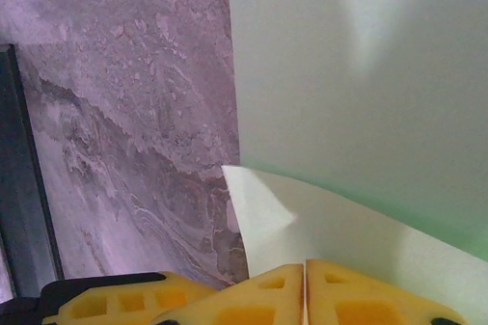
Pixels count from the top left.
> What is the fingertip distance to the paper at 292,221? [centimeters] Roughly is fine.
2
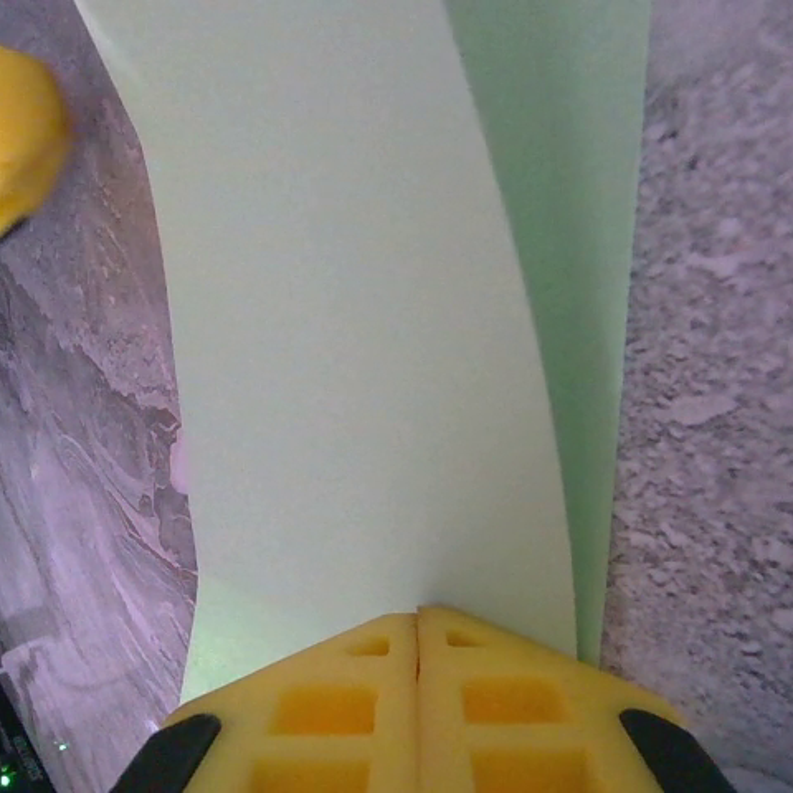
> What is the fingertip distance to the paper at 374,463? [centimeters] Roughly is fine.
3
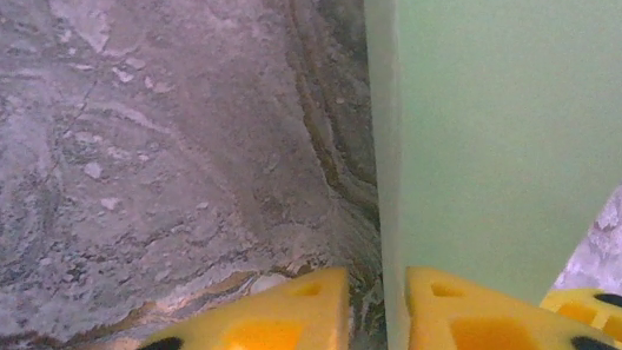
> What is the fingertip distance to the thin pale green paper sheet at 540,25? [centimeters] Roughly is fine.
9
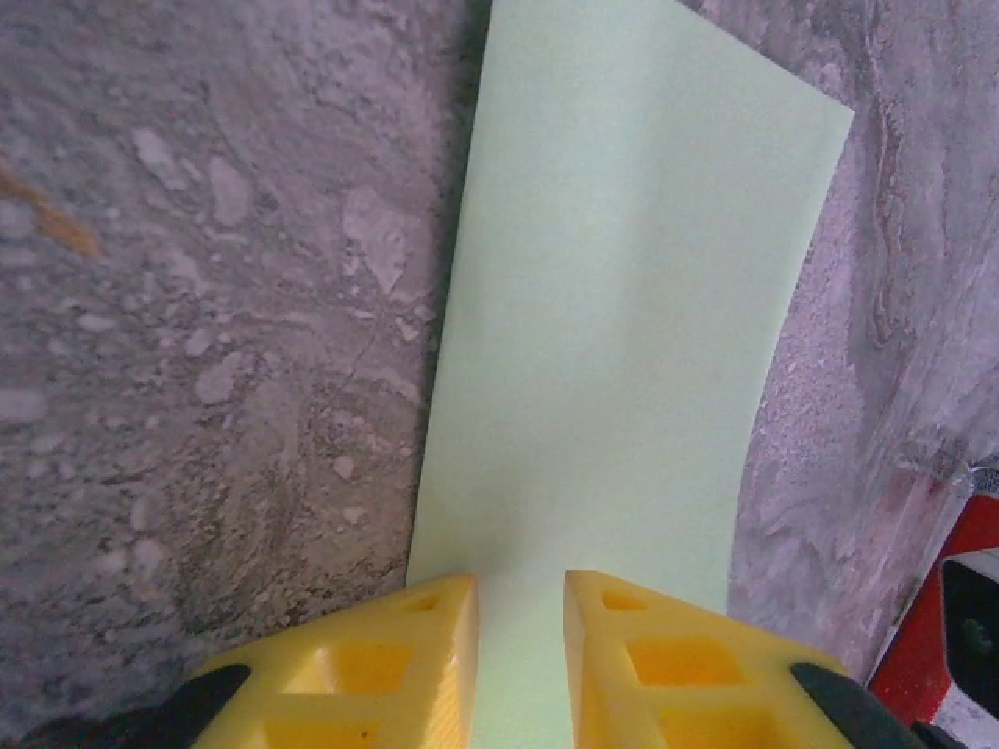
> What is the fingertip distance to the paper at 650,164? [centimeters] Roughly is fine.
7
